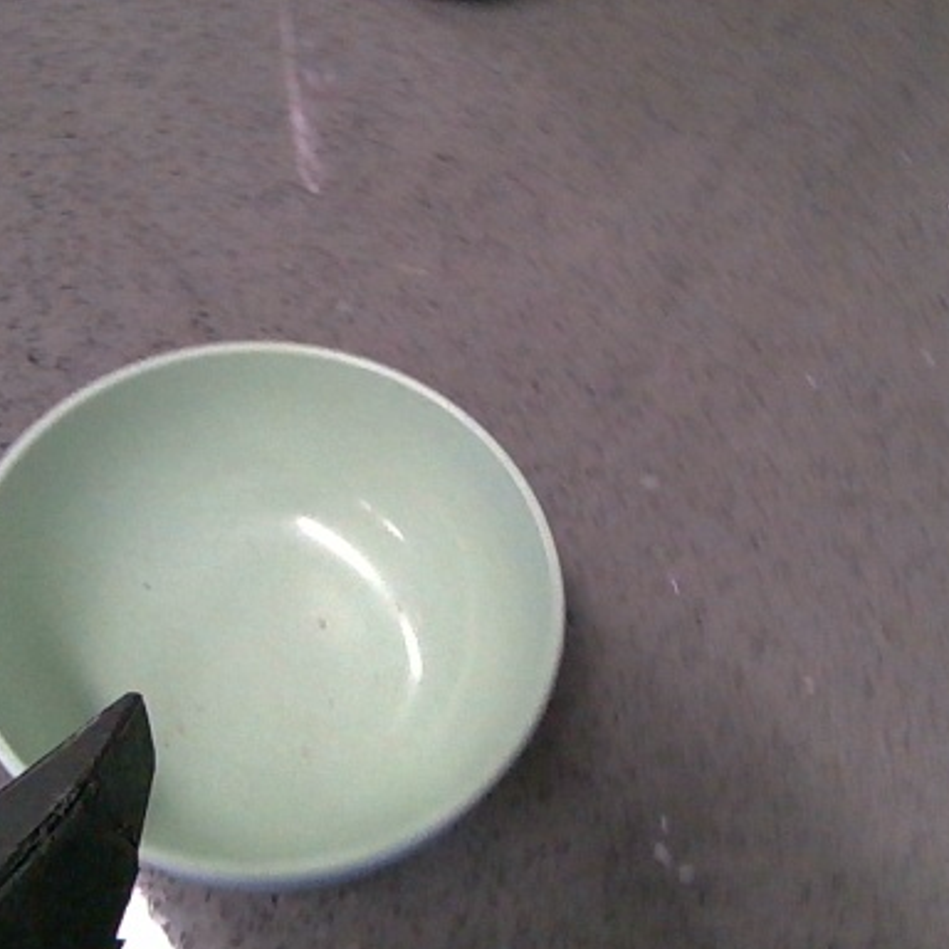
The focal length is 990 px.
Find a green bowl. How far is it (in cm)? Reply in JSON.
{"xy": [268, 537], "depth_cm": 28.2}
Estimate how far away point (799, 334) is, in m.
0.357
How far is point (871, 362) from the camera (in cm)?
35.5
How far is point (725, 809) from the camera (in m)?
0.278
